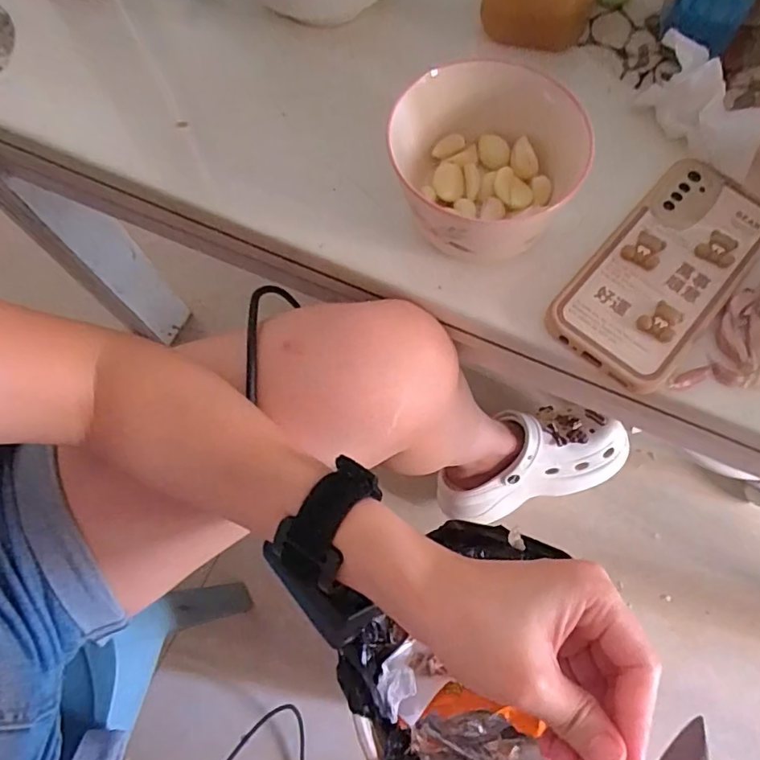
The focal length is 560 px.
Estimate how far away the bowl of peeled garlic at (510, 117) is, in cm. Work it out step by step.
Edge pixels: (387, 149), (594, 149)
Physical size: about 12.4 cm
Size in pixels = 594 - 387 = 207 px
Depth = focal length * physical size / size in pixels = 560 * 12.4 / 207 = 33.5 cm
